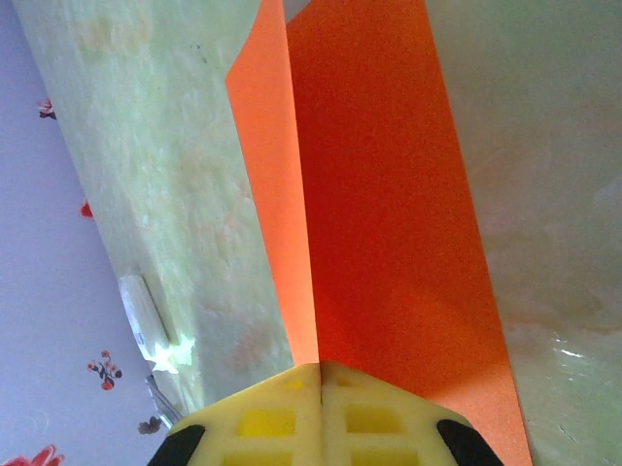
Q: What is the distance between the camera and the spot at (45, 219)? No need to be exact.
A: About 24 inches.
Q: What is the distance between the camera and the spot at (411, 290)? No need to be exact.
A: About 4 inches.
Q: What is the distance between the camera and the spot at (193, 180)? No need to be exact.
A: About 9 inches.
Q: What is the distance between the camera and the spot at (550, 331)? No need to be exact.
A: About 3 inches.
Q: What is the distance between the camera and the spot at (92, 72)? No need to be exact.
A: About 13 inches.
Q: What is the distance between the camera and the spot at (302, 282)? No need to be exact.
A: About 6 inches.
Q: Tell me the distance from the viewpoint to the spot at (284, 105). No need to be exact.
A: About 5 inches.
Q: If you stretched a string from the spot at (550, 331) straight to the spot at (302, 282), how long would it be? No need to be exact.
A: About 4 inches.
